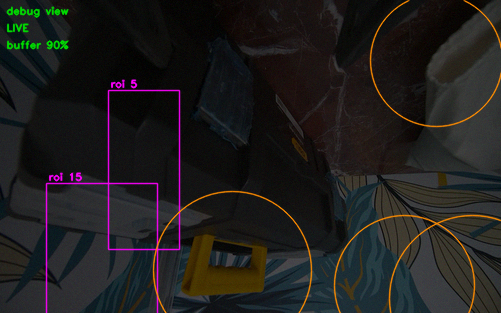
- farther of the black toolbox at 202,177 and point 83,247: point 83,247
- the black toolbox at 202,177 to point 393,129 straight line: 36.8 centimeters
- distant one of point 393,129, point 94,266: point 393,129
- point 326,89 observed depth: 25.7 centimeters
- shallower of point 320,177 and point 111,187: point 111,187
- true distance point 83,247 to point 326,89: 41.0 centimeters
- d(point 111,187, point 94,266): 27.0 centimeters
